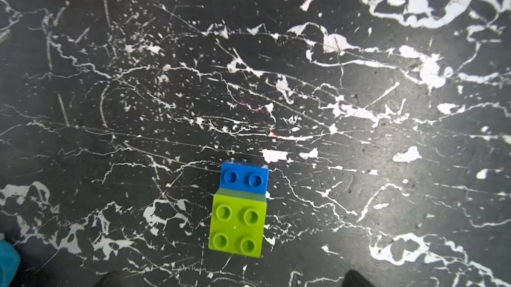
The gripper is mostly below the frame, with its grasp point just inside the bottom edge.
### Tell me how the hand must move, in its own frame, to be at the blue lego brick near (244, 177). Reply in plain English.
From the current fingertip position, the blue lego brick near (244, 177) is reached by moving 0.007 meters right, 0.008 meters up and 0.066 meters forward.

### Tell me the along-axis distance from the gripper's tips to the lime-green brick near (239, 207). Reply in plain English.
The lime-green brick near (239, 207) lies ahead of the gripper tips, along the gripper axis, by 0.045 meters.

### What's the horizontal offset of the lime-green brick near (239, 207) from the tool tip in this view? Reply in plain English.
The left/right gap between the gripper fingers and the lime-green brick near (239, 207) measures 0.003 meters right.

